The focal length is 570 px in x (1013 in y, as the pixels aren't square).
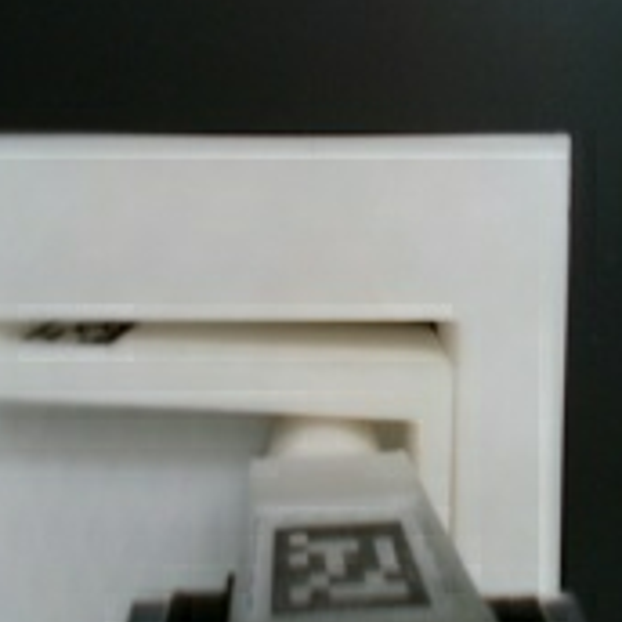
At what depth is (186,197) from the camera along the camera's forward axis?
109 millimetres

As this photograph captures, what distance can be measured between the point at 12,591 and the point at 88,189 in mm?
58

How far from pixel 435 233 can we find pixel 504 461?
28 millimetres

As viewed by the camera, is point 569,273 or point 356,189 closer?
point 356,189

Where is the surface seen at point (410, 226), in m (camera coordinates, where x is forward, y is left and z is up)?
(0.107, -0.019, 0.009)

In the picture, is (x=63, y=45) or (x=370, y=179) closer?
(x=370, y=179)

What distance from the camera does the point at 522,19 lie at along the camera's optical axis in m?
0.13

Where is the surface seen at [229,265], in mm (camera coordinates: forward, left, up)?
(110, 16, 5)

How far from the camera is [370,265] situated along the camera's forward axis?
10.8 cm

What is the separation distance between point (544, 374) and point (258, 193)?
0.188 ft

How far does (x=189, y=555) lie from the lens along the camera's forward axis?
0.13 meters

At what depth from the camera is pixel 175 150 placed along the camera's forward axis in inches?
4.26

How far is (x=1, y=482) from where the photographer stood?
137 millimetres

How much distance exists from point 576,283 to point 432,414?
0.154 ft

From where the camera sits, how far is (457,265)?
108mm

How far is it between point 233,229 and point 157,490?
43mm

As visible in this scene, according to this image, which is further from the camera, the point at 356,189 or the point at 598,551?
the point at 598,551

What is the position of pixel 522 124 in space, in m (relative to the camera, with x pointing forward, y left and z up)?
(0.131, -0.048, 0.024)

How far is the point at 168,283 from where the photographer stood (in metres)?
0.11

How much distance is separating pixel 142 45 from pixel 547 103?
0.307 feet

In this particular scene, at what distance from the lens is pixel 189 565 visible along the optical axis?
0.13 metres
